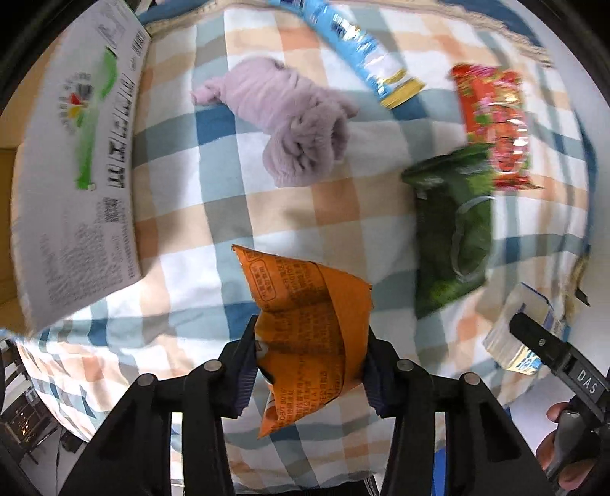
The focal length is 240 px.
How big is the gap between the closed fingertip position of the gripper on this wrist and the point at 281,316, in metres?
0.03

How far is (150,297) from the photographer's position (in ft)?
0.46

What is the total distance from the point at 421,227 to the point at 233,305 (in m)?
0.13

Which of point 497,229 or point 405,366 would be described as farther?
point 497,229

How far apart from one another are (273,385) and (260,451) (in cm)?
17.8

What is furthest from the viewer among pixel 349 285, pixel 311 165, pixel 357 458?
pixel 357 458

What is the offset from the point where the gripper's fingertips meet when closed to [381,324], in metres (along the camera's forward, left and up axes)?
(0.027, -0.054, -0.011)

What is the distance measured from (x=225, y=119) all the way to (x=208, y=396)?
0.500 feet

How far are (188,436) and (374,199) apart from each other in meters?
0.15

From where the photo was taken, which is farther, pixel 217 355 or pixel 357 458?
pixel 357 458

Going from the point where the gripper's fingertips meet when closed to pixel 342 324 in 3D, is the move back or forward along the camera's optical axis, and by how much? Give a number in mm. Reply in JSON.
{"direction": "back", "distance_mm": 44}

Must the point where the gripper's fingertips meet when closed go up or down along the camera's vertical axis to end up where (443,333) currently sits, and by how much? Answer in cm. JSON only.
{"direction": "down", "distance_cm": 2.7}

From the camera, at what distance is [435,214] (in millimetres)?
133

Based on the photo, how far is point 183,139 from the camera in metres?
0.13

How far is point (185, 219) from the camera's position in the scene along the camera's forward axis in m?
0.14

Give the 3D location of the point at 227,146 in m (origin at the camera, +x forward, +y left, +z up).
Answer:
(0.131, 0.050, 0.072)

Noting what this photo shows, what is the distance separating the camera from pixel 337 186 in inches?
5.43

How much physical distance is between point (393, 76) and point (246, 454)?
0.36 meters

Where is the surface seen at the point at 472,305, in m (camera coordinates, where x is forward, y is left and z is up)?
(0.169, -0.148, -0.040)

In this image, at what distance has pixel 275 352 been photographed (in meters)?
0.09

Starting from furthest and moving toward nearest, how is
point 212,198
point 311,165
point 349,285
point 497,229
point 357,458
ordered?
point 357,458 > point 497,229 > point 212,198 > point 311,165 > point 349,285

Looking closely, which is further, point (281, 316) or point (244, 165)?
point (244, 165)

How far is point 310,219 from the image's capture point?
14.1cm

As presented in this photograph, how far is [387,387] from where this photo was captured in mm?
67

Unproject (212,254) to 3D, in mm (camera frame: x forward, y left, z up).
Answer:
(142, 60, 3)

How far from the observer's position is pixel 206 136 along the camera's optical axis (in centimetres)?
12.8
